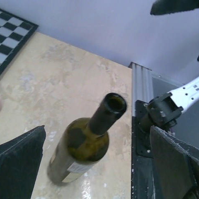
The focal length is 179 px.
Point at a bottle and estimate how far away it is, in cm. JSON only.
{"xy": [83, 145], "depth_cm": 25.1}
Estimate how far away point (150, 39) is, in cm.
66.3
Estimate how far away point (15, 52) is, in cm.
52.3
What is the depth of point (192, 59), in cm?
71.4
